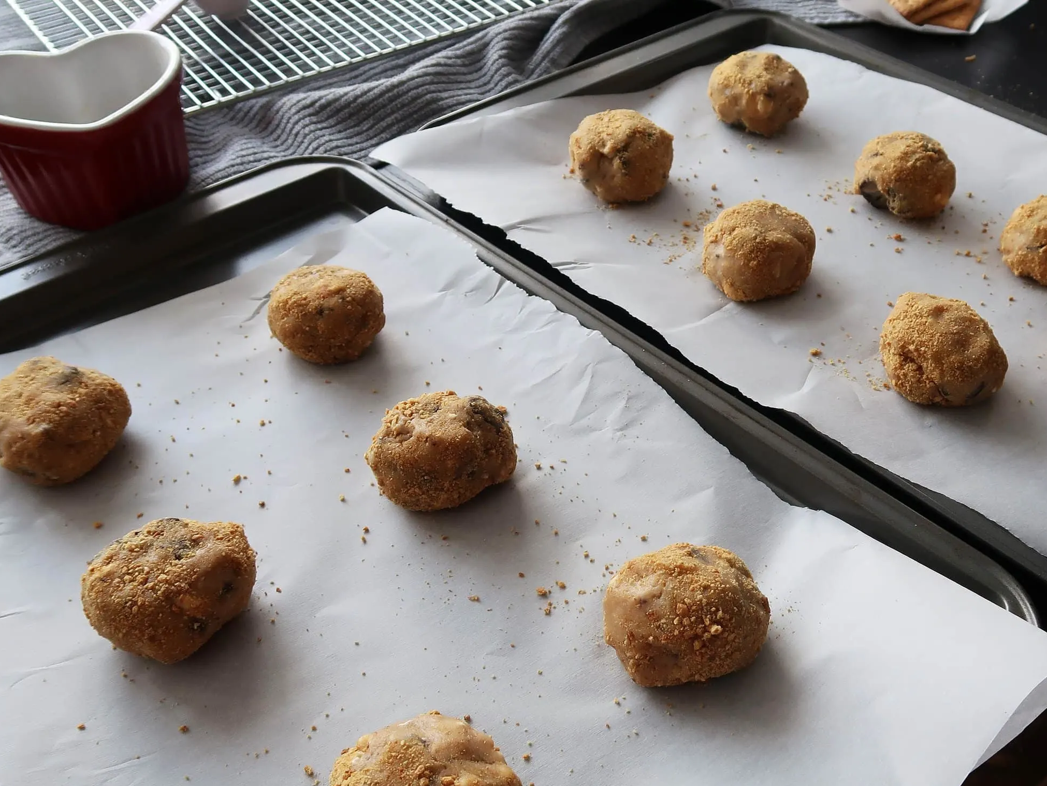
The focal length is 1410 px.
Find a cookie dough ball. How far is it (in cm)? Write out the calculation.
Pixel: (168, 586)
Edge pixels: (88, 618), (254, 552)
Span in pixels = √((254 - 88)² + (618 - 552)²) = 179 px
Actual span ≈ 5.2 cm
Depth = focal length × actual span / span in pixels = 1410 × 5.2 / 179 = 41.0 cm
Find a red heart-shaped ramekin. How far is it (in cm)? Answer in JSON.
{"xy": [80, 124], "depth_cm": 53.4}
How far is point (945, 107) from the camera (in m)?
0.61
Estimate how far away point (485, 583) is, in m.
0.43
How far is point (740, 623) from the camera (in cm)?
39.8
